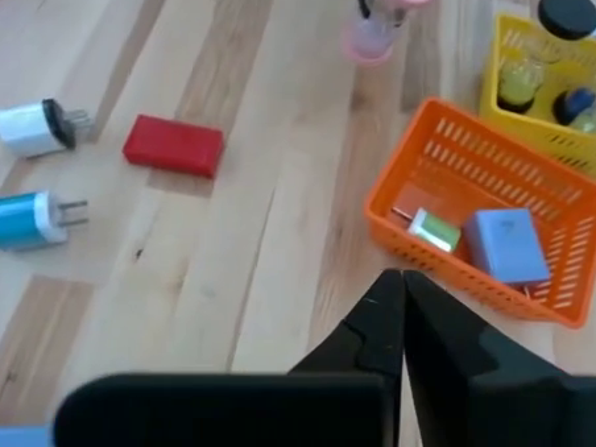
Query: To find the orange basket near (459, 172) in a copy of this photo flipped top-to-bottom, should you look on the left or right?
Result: right
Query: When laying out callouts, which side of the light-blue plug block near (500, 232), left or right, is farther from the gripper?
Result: right
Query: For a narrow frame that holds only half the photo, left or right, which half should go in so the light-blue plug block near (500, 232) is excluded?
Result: left
